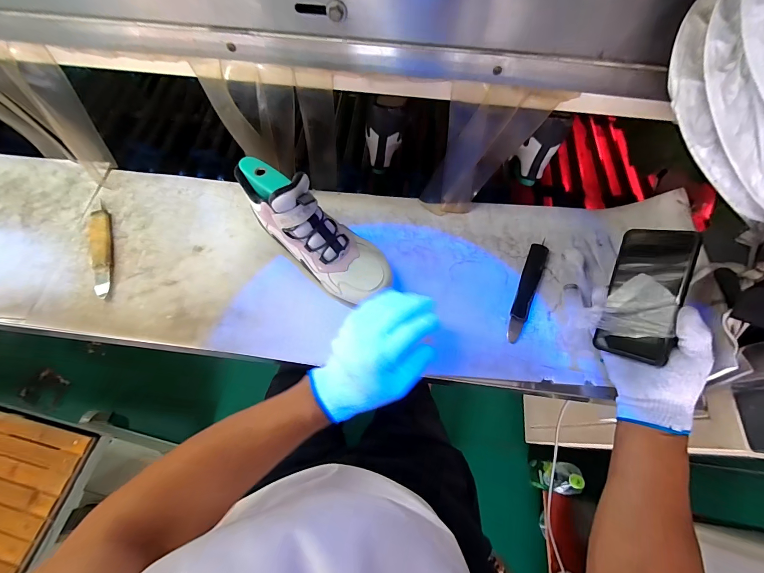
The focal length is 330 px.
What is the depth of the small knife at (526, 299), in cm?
51.3
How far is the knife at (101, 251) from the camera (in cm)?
53.3
